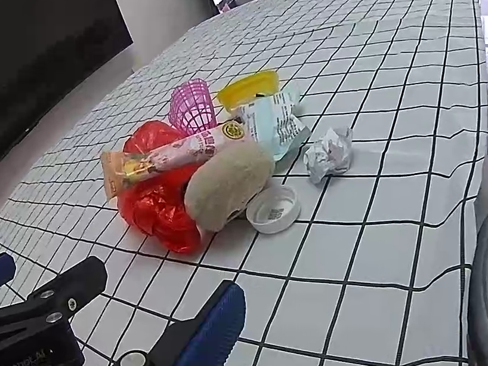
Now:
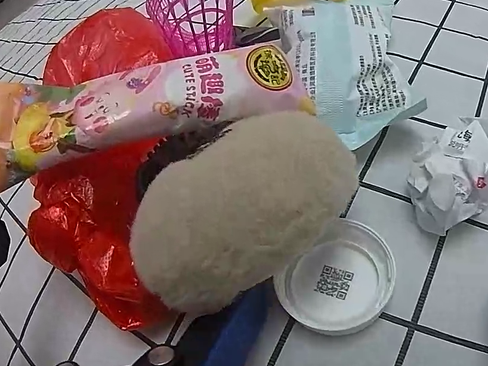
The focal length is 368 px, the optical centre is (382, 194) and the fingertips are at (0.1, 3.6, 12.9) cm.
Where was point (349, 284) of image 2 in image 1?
[281, 212]
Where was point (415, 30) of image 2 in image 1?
[320, 98]
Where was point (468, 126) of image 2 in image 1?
[327, 131]
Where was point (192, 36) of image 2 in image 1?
[196, 126]
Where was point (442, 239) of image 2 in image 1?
[326, 186]
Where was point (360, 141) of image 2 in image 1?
[282, 155]
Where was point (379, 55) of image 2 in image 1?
[286, 115]
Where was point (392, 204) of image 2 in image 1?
[302, 179]
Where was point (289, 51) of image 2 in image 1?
[242, 123]
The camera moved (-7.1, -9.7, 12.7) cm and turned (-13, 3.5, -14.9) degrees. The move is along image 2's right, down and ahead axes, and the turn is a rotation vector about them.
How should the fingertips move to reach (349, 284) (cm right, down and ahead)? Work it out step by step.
Same point in image 1: (281, 212)
Lens distortion: small
With the camera's turn undone = (281, 212) rotated by (13, -3.5, 14.9) degrees = (264, 97)
Shift in y = 97 − 284 = -187 px
Pixels from centre = 97 − 194 = -97 px
Depth = (focal length × move down − pixels from centre × move ahead) / shift = (368 × (-9.7) − (-97) × 12.7) / (-187) = (-3569.6 − (-1231.9)) / (-187) = -2337.7 / (-187) = 12.5 cm
Right of the camera = (x − centre x) × depth / focal length = (349 − 382) × 12.5 / 368 = -1.1 cm
Down from the camera = (y − centre y) × depth / focal length = (284 − 194) × 12.5 / 368 = 3.1 cm
From the fingertips = (right, down, depth) − fingertips = (-1.1, 3.1, 12.5) − (0.1, 3.6, 12.9) = (-1.2, -0.5, -0.4) cm
Between the fingers? yes
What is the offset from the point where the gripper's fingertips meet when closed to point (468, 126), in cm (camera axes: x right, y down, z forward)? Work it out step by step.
Same point in image 1: (327, 131)
Lens distortion: small
With the camera's turn undone = (327, 131) rotated by (13, -3.5, 14.9) degrees = (330, 23)
Shift in x = 330 − 468 = -138 px
Pixels from centre = 330 − 382 = -52 px
Depth = (focal length × move right − pixels from centre × move ahead) / shift = (368 × (-7.1) − (-52) × 12.7) / (-138) = (-2612.8 − (-660.4)) / (-138) = -1952.4 / (-138) = 14.1 cm
Right of the camera = (x − centre x) × depth / focal length = (468 − 382) × 14.1 / 368 = 3.3 cm
Down from the camera = (y − centre y) × depth / focal length = (126 − 194) × 14.1 / 368 = -2.6 cm
From the fingertips = (right, down, depth) − fingertips = (3.3, -2.6, 14.1) − (0.1, 3.6, 12.9) = (3.2, -6.2, 1.2) cm
Between the fingers? no
